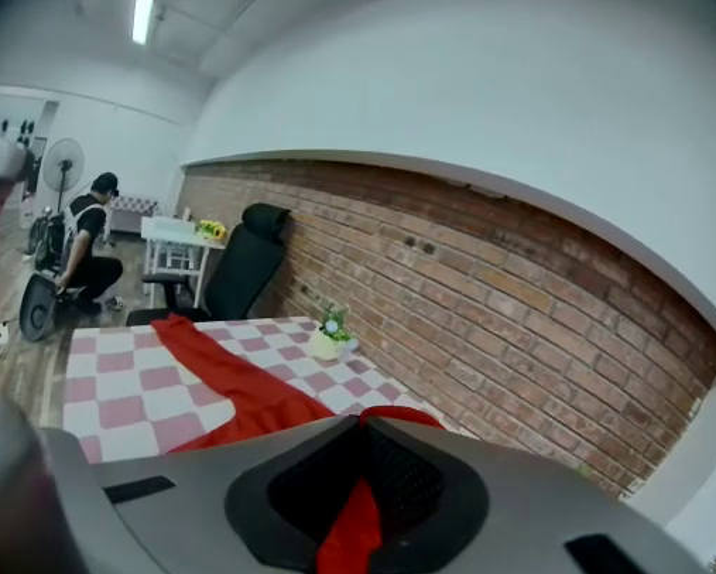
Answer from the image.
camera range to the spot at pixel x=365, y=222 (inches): 31.9
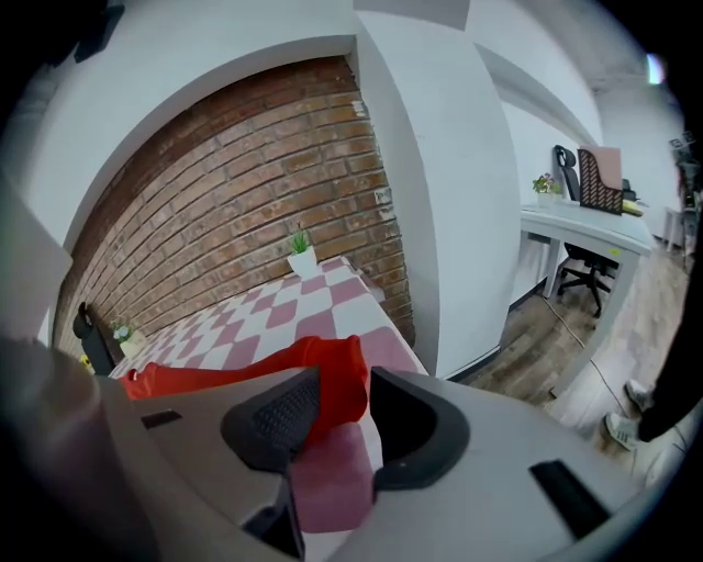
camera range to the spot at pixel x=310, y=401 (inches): 3.7
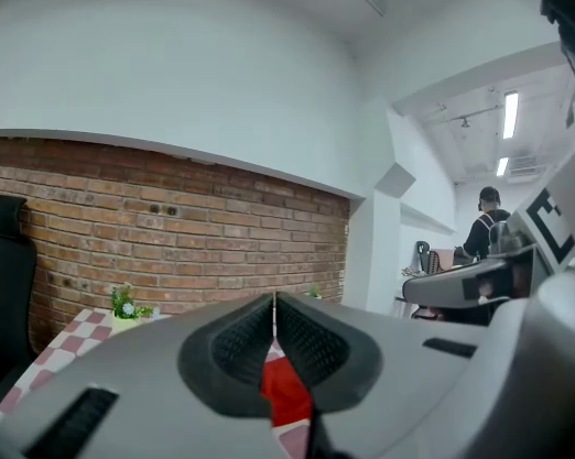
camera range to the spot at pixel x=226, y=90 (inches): 21.0
